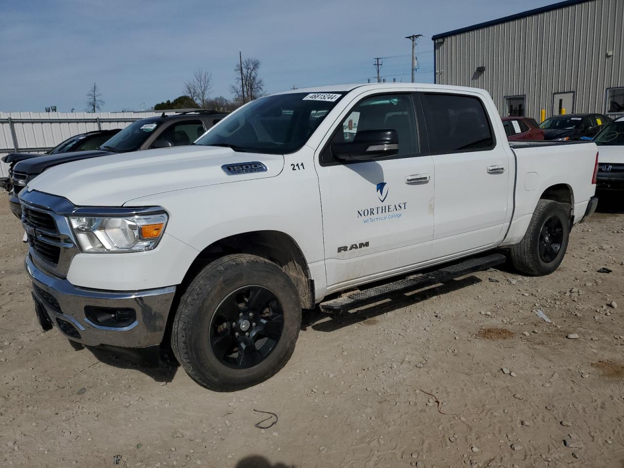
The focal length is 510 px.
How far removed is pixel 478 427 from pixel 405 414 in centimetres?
43

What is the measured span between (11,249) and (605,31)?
2552 cm

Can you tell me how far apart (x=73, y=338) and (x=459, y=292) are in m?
3.70

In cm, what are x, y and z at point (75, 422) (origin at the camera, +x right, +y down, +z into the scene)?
(-147, 117, 315)

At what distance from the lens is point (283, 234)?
3.47 meters

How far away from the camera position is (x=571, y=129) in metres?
16.4

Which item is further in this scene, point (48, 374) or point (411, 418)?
point (48, 374)

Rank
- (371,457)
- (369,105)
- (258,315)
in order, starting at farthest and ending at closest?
(369,105), (258,315), (371,457)

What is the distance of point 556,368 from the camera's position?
366 cm

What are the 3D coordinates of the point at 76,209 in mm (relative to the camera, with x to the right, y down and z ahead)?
(-1332, -136, 2875)

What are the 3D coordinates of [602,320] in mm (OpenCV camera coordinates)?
(2580, 763, 4512)

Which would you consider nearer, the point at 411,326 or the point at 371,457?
the point at 371,457

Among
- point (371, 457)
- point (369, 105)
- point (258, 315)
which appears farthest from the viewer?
point (369, 105)

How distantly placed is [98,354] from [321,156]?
233 centimetres

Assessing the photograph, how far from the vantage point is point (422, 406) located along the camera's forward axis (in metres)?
3.24

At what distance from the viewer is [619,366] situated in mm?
3680

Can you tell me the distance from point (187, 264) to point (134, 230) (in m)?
0.36

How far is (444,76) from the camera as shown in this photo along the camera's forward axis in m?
29.8

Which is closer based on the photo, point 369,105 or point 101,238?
point 101,238

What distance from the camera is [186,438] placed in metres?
2.99

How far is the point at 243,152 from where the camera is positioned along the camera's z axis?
150 inches

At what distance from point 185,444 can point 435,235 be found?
8.42ft

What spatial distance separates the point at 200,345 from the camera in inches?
122
